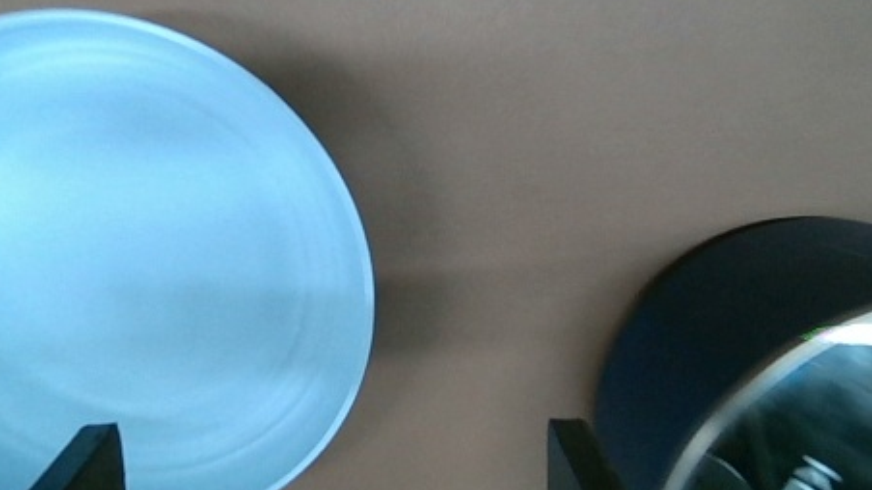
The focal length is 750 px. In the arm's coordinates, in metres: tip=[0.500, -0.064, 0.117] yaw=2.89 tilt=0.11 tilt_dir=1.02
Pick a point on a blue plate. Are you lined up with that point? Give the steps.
Blue plate: at (91, 280)
Spot straight below the gripper: (360, 273)
Error right in the picture ≈ -0.104 m
Error up in the picture ≈ -0.009 m
Picture right, in the arm's axes = (cos(yaw), sin(yaw)) = (cos(2.89), sin(2.89)) = (-0.969, 0.249)
Picture up, in the arm's axes = (-sin(yaw), cos(yaw)) = (-0.249, -0.969)
Move = error right × picture right + error up × picture up = -0.104 × (-0.969, 0.249) + (-0.009) × (-0.249, -0.969) = (0.103, -0.017) m
Goal = tip + move = (0.500, -0.064) + (0.103, -0.017) = (0.603, -0.081) m
Length of the move = √(0.103² + (-0.017)²) = 0.104 m
Lined up (within 0.02 m)? 0.104 ≥ 0.02, so no
